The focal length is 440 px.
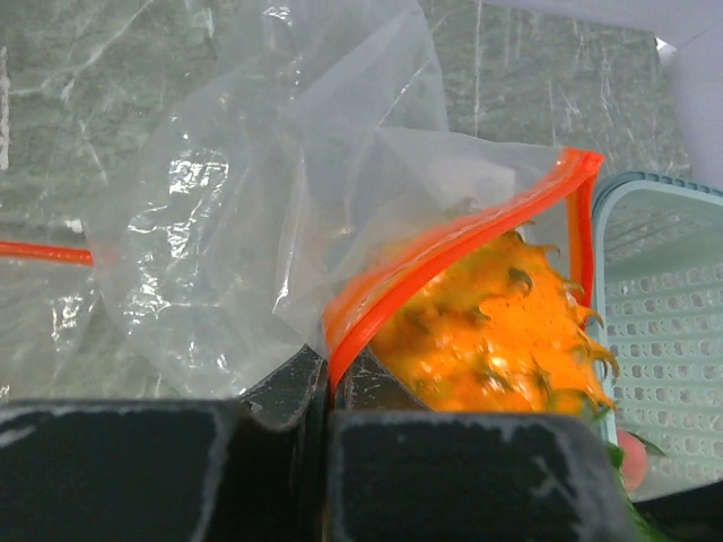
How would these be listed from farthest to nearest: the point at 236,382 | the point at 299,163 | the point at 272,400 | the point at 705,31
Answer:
the point at 705,31 > the point at 299,163 > the point at 236,382 > the point at 272,400

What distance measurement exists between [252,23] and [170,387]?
0.346m

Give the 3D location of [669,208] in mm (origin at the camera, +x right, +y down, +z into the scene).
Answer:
(259, -55, 367)

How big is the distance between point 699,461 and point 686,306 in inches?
5.44

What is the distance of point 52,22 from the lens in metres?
0.370

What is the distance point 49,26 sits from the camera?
368 millimetres

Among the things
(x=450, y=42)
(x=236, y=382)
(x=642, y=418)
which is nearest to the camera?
(x=236, y=382)

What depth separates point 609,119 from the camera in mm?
601

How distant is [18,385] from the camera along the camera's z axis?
1.029 feet

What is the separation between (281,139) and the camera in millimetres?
375

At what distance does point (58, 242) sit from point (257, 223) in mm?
153

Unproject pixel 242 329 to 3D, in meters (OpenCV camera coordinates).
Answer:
(-0.092, 0.043, 0.347)

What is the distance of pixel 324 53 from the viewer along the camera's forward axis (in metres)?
0.405

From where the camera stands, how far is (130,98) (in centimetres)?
38.0

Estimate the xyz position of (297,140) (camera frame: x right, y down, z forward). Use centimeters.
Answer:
(-5.3, -11.3, 37.3)

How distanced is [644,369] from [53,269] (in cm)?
54.2

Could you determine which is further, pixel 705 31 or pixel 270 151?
pixel 705 31

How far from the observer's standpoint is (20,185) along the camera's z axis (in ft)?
1.110

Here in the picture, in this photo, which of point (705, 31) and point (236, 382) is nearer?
point (236, 382)

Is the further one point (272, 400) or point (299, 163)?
point (299, 163)

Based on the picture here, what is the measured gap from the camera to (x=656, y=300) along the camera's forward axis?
43.9 cm

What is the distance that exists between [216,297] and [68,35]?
10.27 inches

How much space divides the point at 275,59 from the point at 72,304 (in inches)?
10.67
